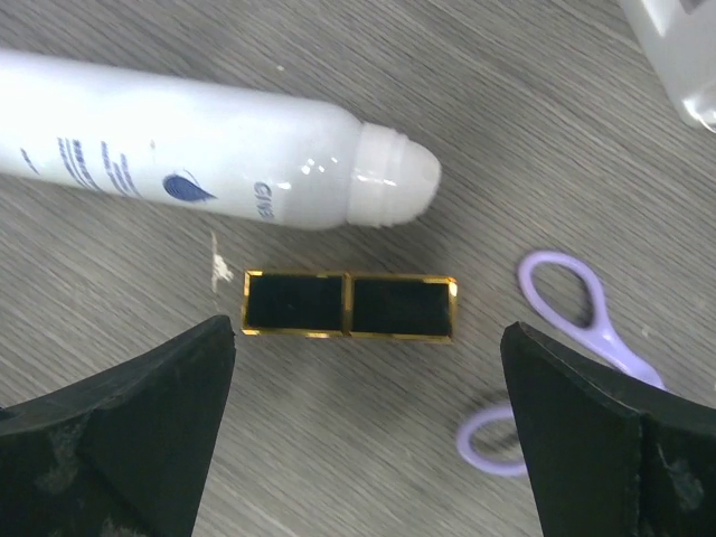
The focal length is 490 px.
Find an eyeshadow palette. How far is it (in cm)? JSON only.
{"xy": [383, 307], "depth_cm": 16.8}
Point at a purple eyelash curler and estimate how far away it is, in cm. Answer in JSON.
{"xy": [596, 336], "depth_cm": 17.7}
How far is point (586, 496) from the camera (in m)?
0.092
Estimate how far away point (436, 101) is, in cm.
18.7
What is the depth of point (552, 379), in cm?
10.9
